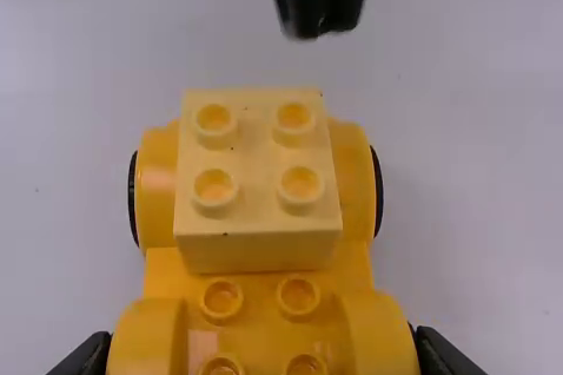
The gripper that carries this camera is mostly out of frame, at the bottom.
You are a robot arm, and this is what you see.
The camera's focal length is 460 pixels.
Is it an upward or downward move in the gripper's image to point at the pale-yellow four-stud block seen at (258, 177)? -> up
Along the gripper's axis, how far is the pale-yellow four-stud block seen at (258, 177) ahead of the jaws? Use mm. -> approx. 9 millimeters
